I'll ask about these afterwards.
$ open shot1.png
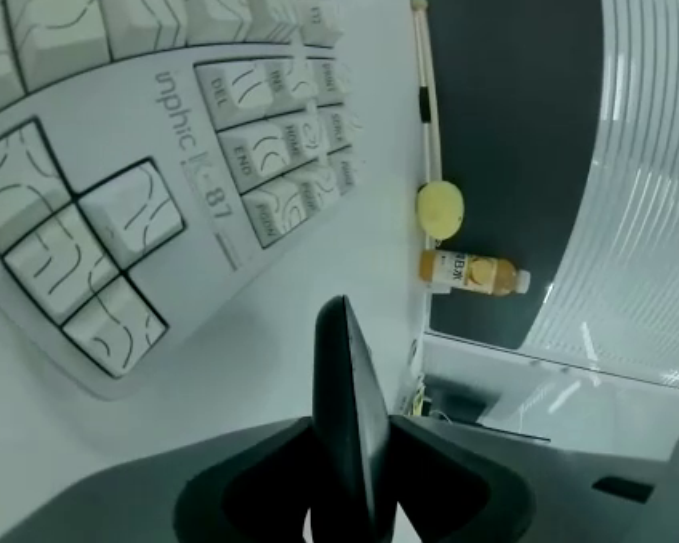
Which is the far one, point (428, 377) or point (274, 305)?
Point (428, 377) is the more distant one.
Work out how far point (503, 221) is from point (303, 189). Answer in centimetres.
roughly 38 cm
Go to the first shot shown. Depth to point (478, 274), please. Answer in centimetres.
Point (478, 274) sits about 36 cm away.
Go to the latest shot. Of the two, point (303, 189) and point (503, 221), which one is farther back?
Point (503, 221) is more distant.
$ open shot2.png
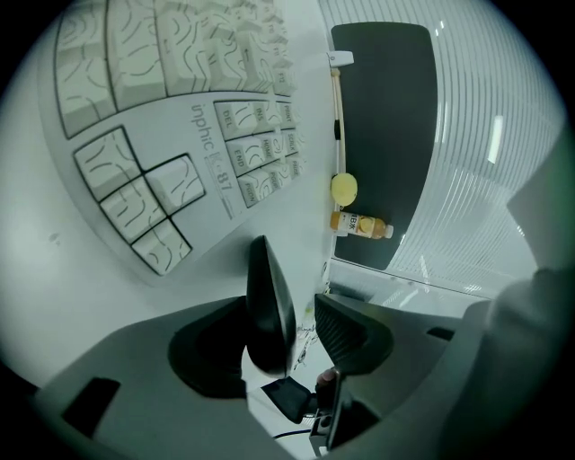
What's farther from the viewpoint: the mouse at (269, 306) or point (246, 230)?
Point (246, 230), I'd say.
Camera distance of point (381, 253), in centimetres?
Roughly 44 cm.
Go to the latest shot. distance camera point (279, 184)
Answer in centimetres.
Maybe 9 cm.
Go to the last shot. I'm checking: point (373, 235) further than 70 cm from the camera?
Nope.
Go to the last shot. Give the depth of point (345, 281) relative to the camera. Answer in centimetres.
Maybe 69 cm.
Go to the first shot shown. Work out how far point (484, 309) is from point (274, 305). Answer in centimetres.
The distance is about 48 cm.
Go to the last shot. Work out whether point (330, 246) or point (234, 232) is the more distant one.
Point (330, 246) is the more distant one.
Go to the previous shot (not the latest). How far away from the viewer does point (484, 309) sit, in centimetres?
45 cm, roughly.
